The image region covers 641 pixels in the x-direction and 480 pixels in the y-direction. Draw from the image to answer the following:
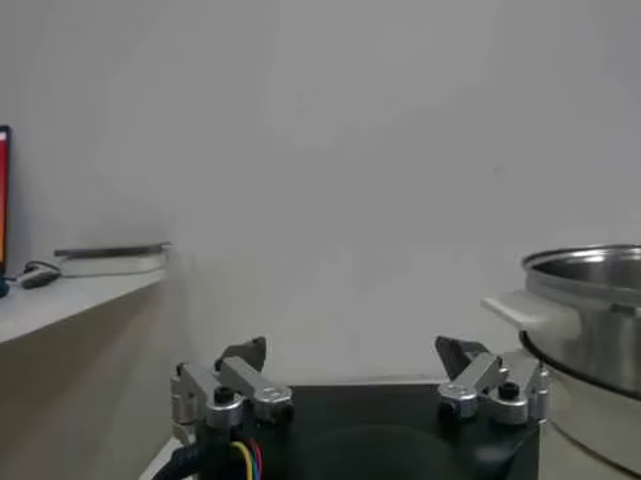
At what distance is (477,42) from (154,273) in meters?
0.589

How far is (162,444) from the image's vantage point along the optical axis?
2.394 feet

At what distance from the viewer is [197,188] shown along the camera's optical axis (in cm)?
68.0

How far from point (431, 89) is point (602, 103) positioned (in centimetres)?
25.3

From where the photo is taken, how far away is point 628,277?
1.493 ft

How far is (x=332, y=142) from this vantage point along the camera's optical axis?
658 millimetres

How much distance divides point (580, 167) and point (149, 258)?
2.149ft

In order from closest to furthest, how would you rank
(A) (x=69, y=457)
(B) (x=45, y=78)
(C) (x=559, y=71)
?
(C) (x=559, y=71), (B) (x=45, y=78), (A) (x=69, y=457)

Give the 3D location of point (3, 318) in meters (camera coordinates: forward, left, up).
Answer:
(0.398, 0.293, -0.073)

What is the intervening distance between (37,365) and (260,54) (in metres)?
0.632

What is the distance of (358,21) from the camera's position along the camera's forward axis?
2.099 feet

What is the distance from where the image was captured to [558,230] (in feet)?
2.111

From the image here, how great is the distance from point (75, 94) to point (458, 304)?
689mm

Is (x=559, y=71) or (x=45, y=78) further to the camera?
(x=45, y=78)

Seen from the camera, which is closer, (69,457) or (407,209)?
(407,209)

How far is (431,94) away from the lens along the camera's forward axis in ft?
2.102

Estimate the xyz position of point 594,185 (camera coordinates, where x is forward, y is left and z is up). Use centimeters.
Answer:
(63.3, -41.3, 8.1)

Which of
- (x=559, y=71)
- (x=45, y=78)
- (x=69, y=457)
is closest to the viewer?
(x=559, y=71)

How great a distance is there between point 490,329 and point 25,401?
786 mm

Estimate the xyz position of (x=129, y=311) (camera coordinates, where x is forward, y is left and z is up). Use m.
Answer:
(0.707, 0.312, -0.117)

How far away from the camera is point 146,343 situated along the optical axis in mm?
710

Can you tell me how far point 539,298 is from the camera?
333 millimetres
